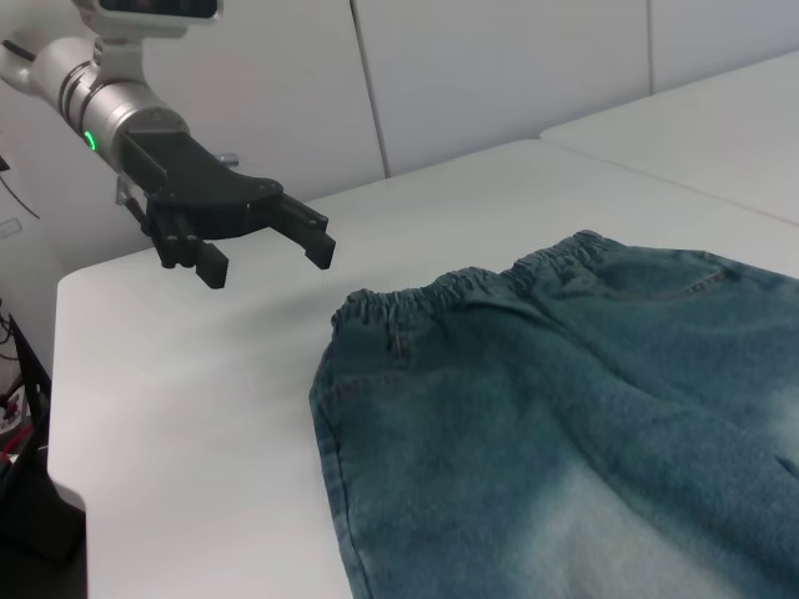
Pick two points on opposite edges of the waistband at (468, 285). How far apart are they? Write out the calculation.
Real size ≈ 23.8 cm
Edges: (332, 322), (621, 245)
Size in the image = √((621 − 332)² + (322 − 245)²) = 299 px
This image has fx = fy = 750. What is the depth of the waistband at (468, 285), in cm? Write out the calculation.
Depth = focal length × real size / size in the image = 750 × 23.8 / 299 = 59.7 cm
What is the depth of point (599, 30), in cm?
94.8
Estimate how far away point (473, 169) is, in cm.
89.7
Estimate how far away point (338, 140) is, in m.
0.887
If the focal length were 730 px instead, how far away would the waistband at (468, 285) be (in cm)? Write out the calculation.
Depth = focal length × real size / size in the image = 730 × 23.8 / 299 = 58.1 cm
